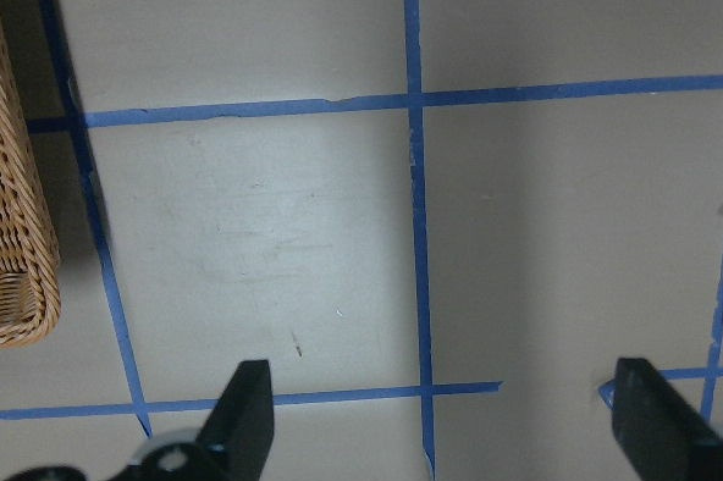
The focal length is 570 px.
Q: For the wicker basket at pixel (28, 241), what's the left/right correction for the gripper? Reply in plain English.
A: The sideways correction needed to align the end effector with the wicker basket at pixel (28, 241) is 24.7 cm left.
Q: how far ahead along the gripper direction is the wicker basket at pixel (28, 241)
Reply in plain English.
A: The along-axis distance from the fingertips to the wicker basket at pixel (28, 241) works out to 19.1 cm.
